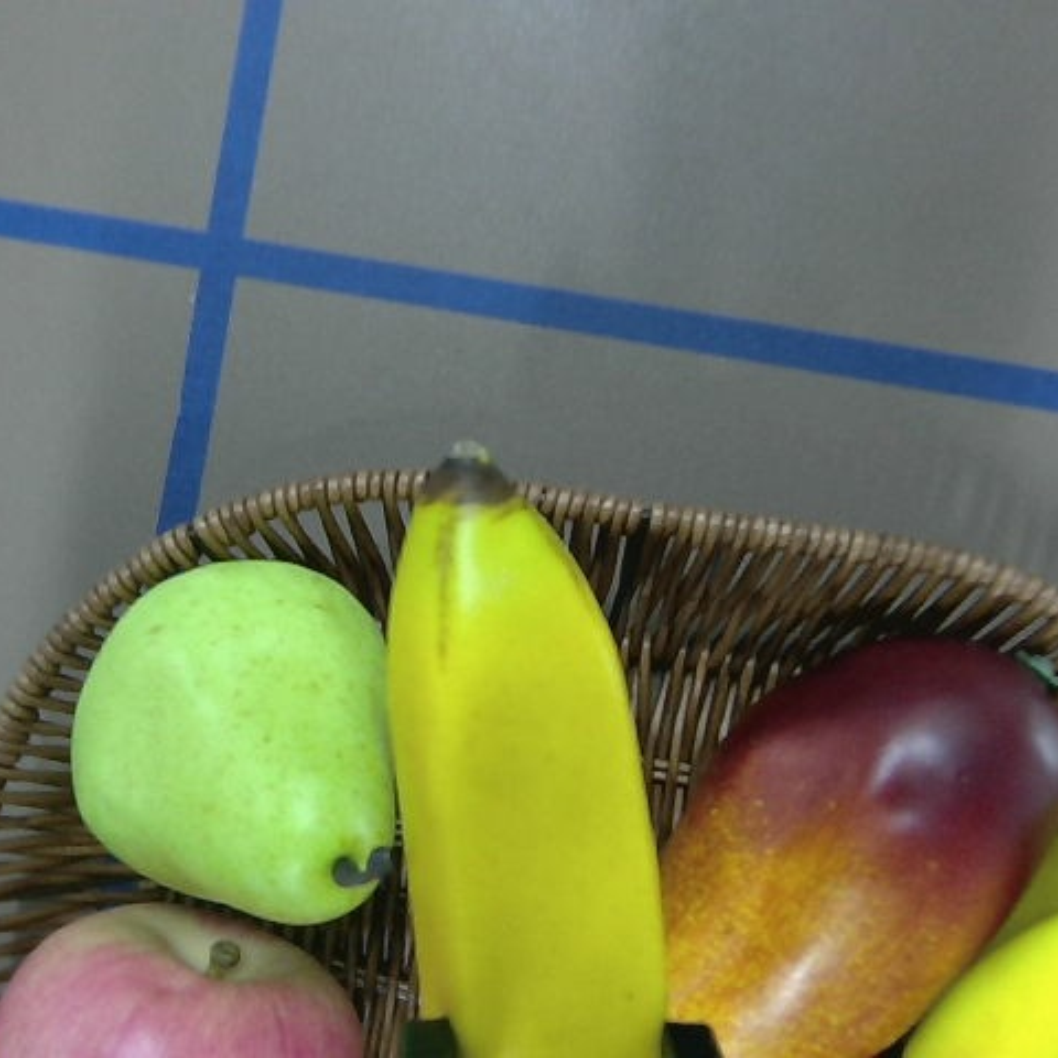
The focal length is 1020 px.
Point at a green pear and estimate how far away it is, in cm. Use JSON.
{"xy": [230, 737], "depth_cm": 20.4}
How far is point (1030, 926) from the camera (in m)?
0.213
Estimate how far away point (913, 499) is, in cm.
27.9
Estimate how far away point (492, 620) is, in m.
0.133
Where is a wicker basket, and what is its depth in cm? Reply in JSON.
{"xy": [724, 605], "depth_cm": 24.6}
